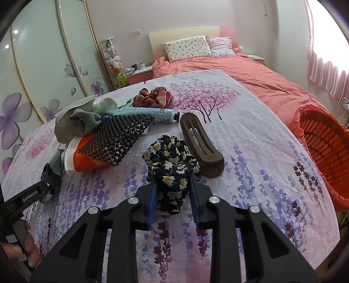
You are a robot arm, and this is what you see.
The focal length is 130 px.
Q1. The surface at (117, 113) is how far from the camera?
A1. Depth: 21.7 centimetres.

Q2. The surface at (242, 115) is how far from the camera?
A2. Depth: 21.1 centimetres.

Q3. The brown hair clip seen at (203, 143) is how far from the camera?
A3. Depth: 16.6 centimetres.

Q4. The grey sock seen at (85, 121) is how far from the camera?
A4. Depth: 17.5 centimetres.

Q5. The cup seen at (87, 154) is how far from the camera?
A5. Depth: 15.0 centimetres.

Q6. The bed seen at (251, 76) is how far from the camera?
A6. Depth: 100.3 centimetres.

